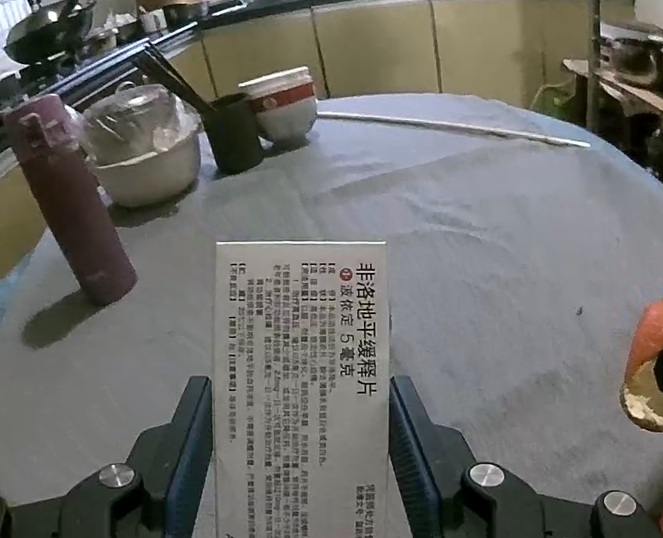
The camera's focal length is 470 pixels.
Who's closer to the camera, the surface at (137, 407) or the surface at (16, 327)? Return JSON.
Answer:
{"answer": "surface at (137, 407)"}
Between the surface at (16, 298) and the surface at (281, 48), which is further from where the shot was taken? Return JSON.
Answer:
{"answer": "surface at (281, 48)"}
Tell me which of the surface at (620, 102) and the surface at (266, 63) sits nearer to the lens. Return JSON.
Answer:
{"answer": "surface at (620, 102)"}
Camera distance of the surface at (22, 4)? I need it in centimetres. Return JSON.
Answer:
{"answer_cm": 121.6}
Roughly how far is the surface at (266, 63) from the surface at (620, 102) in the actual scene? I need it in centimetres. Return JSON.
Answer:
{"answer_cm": 122.7}
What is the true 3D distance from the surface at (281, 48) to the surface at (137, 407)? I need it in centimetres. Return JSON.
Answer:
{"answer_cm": 153.8}
